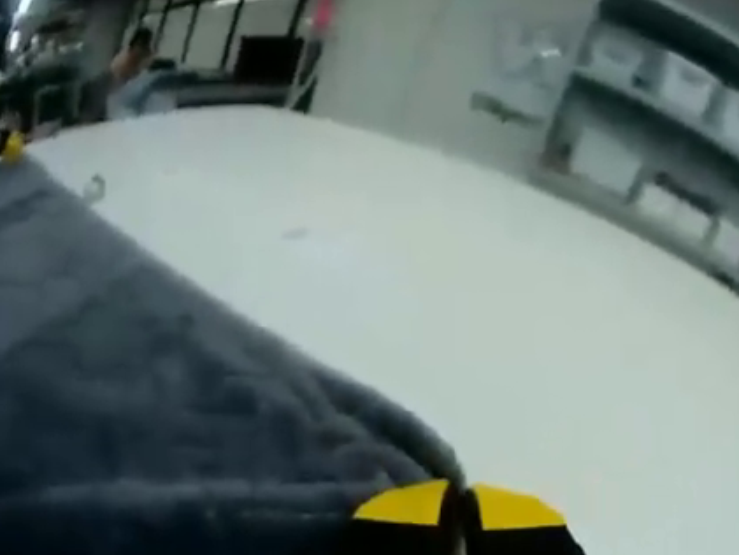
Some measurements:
the spot at (216,115) minus the spot at (492,215) depth = 0.316m
viewer distance to the spot at (151,230) = 0.232m
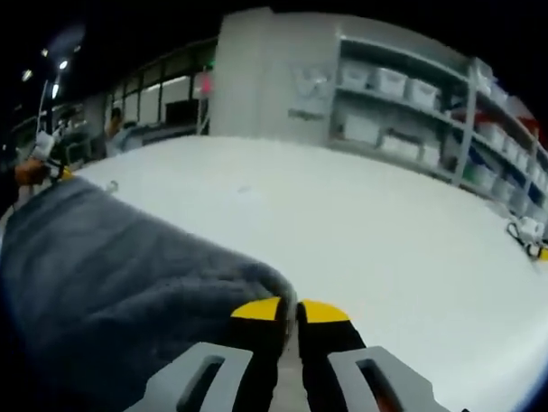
the spot at (150,120) minus the spot at (440,264) depth = 3.430m
viewer distance to the spot at (275,216) = 0.227m
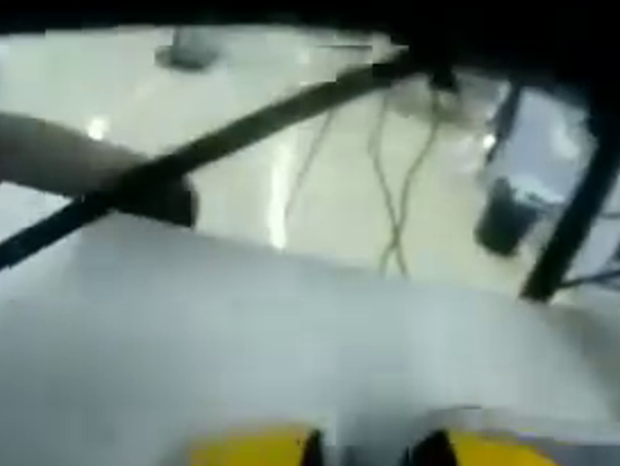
the spot at (498,298) minus the spot at (405,428) depth = 0.077m
viewer distance to the spot at (466,237) = 2.092m
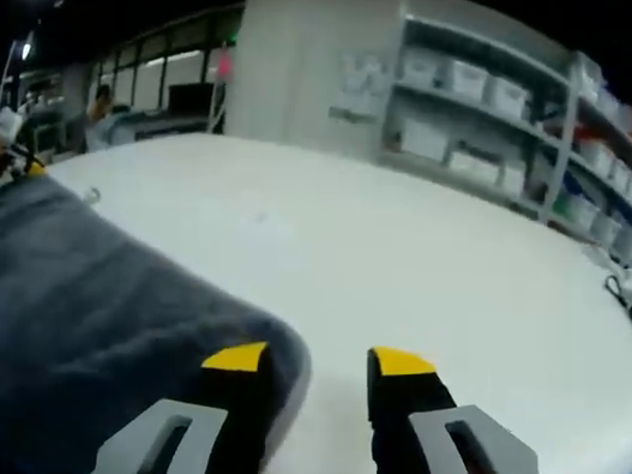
the spot at (489,132) minus the spot at (503,376) depth = 1.723m
viewer distance to the spot at (329,145) = 2.393m
